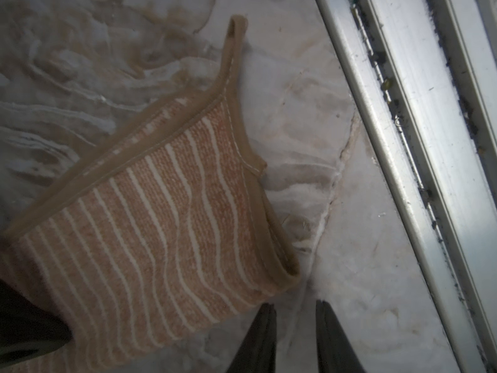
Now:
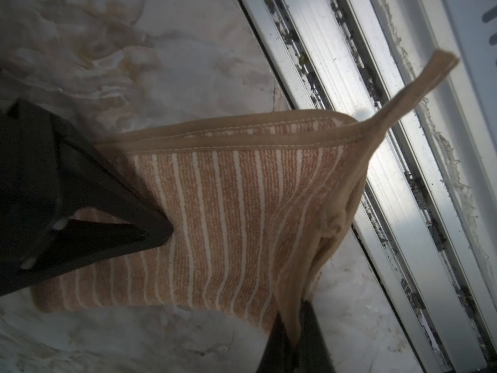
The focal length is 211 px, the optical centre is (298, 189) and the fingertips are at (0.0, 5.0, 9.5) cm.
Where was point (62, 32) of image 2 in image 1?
[113, 37]
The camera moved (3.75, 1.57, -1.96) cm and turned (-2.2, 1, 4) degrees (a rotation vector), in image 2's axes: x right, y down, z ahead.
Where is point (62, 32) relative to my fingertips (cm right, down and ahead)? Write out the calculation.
In image 1: (113, 37)
Lens distortion: small
Corrected for the turn = (113, 37) rotated by (2.2, -1, -4) degrees = (90, 36)
Parallax in x = 90 − 62 = 28 px
Pixels from centre = 90 − 298 = -208 px
Depth = (focal length × move right − pixels from centre × move ahead) / parallax = (211 × 3.75 − (-208) × (-1.96)) / 28 = (791.25 − 407.68) / 28 = 383.57 / 28 = 13.7 cm
Right of the camera ≈ -15.4 cm
Down from the camera ≈ -9.6 cm
From the fingertips = (right, down, depth) − fingertips = (-15.4, -9.6, 13.7) − (0.0, 5.0, 9.5) = (-15.4, -14.6, 4.2) cm
Between the fingers? no
